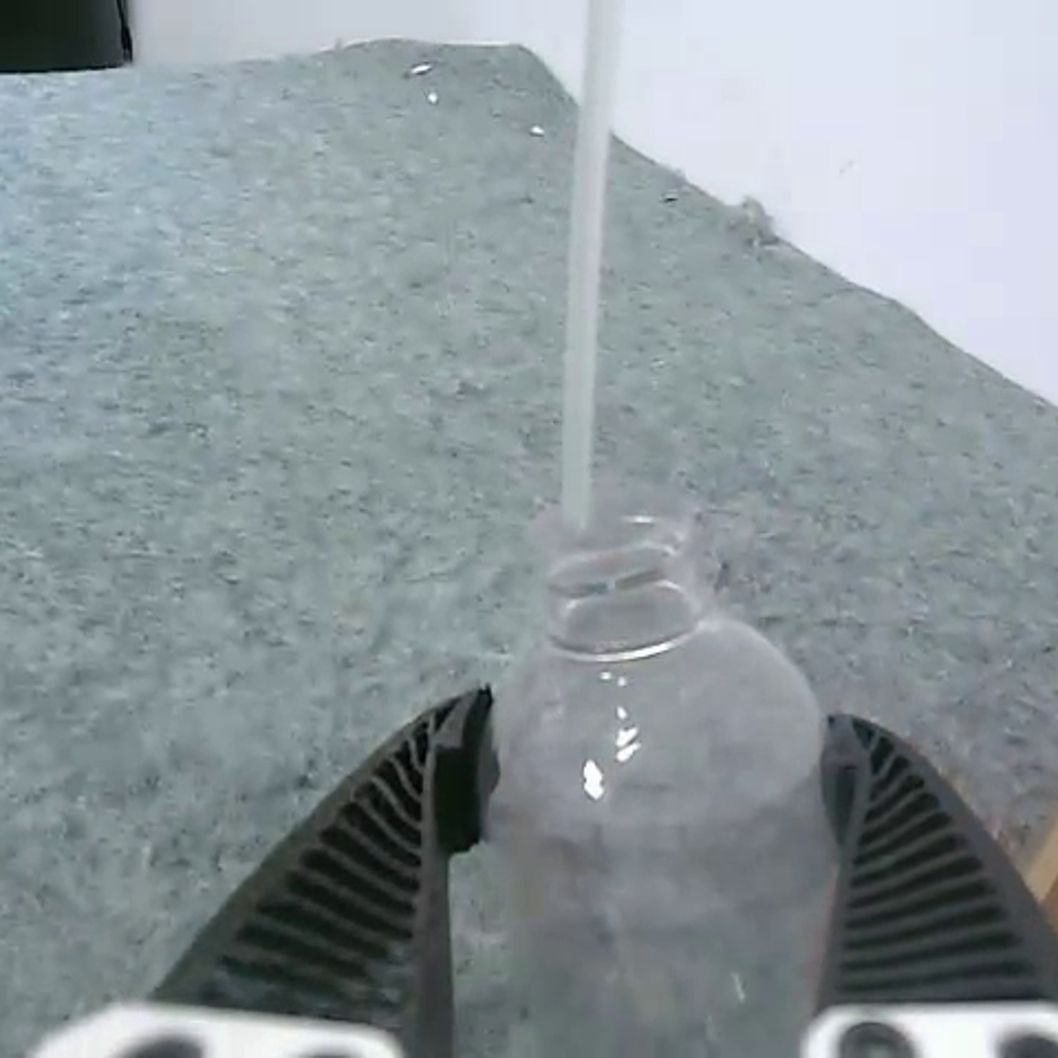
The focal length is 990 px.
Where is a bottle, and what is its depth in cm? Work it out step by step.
Position in the image: (662, 838)
Endpoints: (499, 779), (818, 779)
Apparent size = 818 - 499 = 319 px
Real size: about 4.0 cm
Distance = focal length * real size / apparent size = 990 * 4.0 / 319 = 12.4 cm
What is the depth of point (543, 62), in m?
0.596
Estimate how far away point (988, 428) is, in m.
0.415
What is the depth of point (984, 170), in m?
0.452
